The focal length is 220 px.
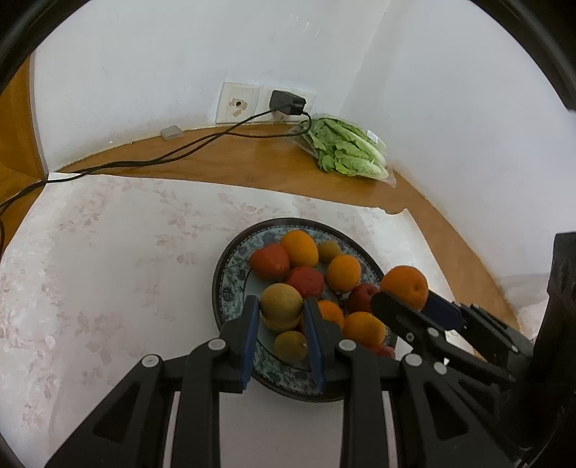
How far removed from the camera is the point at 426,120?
41.4cm

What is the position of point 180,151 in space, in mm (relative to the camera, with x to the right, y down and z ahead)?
(-150, -145, 294)

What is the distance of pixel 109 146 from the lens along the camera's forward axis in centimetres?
25.4

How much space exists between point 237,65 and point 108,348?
1.470 ft

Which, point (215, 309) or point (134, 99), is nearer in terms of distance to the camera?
point (215, 309)

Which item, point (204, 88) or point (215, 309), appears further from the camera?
point (204, 88)

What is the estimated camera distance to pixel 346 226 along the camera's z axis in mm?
285

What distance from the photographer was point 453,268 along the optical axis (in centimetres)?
33.7

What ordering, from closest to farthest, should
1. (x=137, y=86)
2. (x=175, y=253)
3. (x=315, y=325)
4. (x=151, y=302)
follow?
(x=315, y=325), (x=151, y=302), (x=175, y=253), (x=137, y=86)

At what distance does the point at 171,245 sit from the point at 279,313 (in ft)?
0.419

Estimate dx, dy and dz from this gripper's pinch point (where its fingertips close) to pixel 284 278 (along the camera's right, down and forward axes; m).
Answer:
(0.005, -0.008, 0.051)

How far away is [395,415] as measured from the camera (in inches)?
2.11

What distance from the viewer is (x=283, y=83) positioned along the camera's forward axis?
0.391 meters

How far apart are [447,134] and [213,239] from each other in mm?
596

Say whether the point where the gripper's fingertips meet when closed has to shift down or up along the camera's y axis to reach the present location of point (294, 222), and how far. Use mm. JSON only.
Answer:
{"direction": "up", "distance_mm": 59}

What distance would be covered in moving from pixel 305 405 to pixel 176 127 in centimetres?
43.1

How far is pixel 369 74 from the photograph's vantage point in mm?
457

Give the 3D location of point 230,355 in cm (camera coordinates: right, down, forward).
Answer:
(-1.8, 4.1, 7.5)

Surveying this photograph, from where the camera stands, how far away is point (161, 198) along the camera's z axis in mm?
224

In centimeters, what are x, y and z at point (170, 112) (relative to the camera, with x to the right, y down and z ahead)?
(-18.4, -22.8, 29.5)

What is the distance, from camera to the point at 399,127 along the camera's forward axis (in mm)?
479

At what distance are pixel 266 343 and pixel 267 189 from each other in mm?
203

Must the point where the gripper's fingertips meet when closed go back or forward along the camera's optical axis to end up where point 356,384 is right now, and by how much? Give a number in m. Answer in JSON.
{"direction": "back", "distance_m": 0.074}

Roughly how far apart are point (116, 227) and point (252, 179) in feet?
0.625

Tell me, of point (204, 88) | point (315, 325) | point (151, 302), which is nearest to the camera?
point (315, 325)

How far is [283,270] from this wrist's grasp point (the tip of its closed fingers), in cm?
5.0

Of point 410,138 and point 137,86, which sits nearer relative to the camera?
point 137,86
